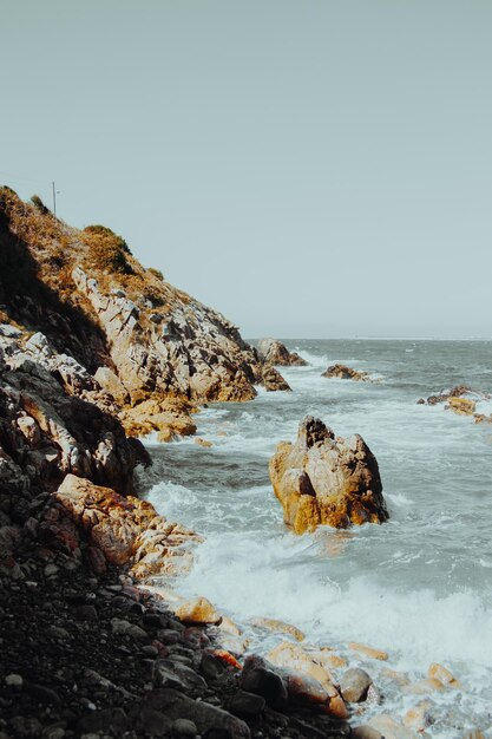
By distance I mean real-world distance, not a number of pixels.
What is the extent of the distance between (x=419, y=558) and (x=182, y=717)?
8.16 m

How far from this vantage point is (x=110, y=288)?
1743 inches

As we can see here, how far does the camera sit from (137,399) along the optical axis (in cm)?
3519

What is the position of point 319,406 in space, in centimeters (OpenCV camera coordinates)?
(569, 289, 4059)

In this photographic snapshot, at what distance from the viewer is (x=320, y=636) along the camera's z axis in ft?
31.6

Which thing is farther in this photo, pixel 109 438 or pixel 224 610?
pixel 109 438

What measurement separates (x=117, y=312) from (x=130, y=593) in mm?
33568

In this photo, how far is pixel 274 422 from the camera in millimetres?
33281

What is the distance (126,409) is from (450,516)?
72.1 ft

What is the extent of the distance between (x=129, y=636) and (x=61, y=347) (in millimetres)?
29605

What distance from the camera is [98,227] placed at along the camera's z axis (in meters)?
53.5

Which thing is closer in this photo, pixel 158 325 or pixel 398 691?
pixel 398 691

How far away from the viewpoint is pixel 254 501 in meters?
17.4

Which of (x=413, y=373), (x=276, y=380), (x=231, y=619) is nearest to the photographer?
(x=231, y=619)

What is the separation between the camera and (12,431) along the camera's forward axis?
13656 millimetres

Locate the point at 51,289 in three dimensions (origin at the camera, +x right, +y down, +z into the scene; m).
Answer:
(-15.49, -6.34, 41.50)

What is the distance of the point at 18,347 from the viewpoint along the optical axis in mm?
19281

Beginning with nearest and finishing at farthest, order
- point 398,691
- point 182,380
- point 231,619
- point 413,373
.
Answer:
point 398,691 → point 231,619 → point 182,380 → point 413,373

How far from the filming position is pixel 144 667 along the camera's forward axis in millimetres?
7633

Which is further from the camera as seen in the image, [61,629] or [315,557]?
[315,557]

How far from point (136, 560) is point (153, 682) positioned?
4.80 metres

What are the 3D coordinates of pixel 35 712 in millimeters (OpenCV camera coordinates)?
(-2399, 3916, 5957)

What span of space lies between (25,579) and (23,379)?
8370 millimetres
